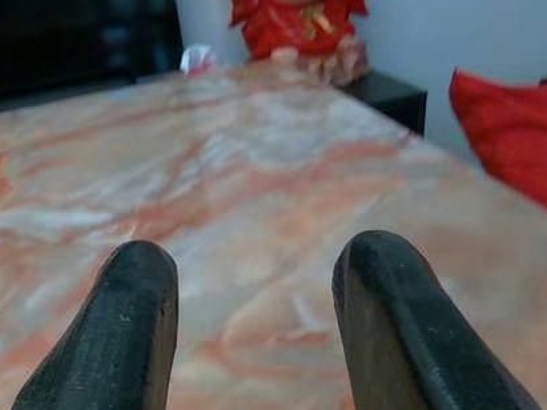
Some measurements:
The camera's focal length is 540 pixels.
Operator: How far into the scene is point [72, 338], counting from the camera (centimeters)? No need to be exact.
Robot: 7 cm.
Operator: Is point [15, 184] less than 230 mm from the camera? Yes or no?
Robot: No.
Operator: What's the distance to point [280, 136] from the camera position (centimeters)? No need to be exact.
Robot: 52 cm.
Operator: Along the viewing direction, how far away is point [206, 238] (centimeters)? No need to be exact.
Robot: 36 cm.
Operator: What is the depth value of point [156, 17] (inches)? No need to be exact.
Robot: 44 in.
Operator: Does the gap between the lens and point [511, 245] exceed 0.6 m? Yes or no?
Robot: No.
